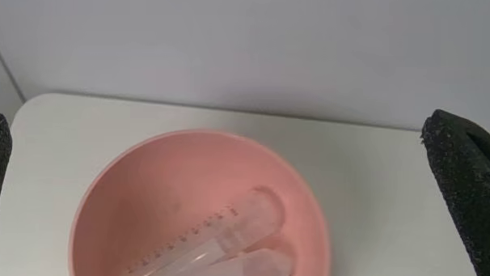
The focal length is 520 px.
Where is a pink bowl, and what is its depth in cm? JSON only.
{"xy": [149, 183], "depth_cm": 35.5}
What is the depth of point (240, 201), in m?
0.355
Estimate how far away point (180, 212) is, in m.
0.370
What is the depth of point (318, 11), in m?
0.315
